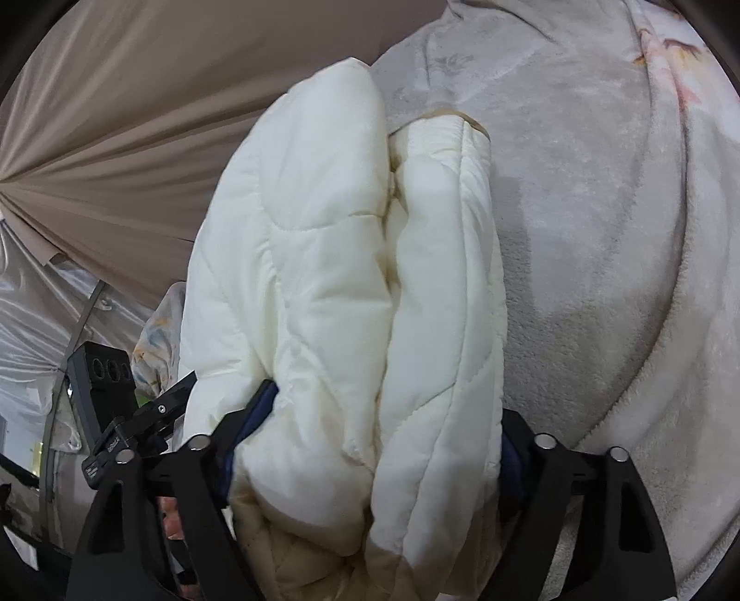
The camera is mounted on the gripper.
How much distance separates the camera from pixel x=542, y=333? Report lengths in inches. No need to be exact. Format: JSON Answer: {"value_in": 4}
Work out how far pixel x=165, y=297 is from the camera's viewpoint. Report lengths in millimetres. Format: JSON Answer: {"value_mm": 786}
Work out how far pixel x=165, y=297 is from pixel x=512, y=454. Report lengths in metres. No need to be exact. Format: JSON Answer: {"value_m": 1.04}
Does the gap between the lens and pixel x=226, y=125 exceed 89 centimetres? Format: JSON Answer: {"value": false}
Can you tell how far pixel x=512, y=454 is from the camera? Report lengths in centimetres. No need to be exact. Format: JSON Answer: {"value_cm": 7}
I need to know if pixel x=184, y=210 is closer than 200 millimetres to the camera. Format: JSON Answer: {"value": false}
